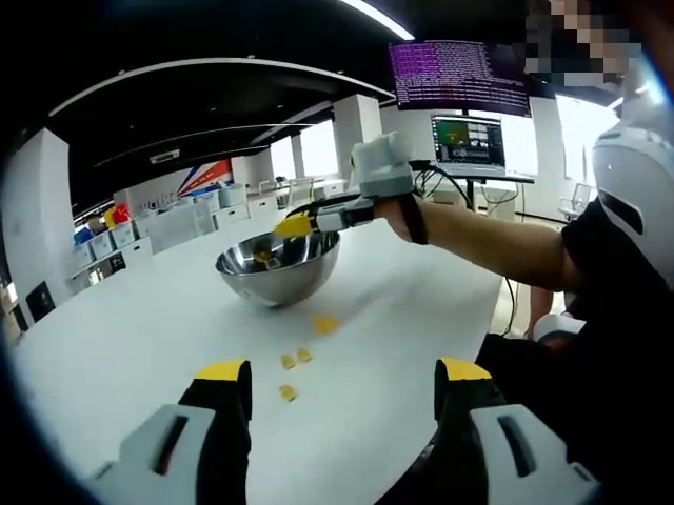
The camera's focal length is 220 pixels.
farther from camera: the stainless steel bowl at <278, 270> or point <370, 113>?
point <370, 113>
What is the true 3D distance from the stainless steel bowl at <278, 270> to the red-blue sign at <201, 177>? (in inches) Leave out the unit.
308.8
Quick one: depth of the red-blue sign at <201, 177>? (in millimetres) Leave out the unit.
5965
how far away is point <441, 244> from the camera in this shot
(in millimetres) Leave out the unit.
284
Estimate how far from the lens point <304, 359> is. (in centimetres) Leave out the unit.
23.3
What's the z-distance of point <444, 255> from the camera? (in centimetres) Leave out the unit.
44.6
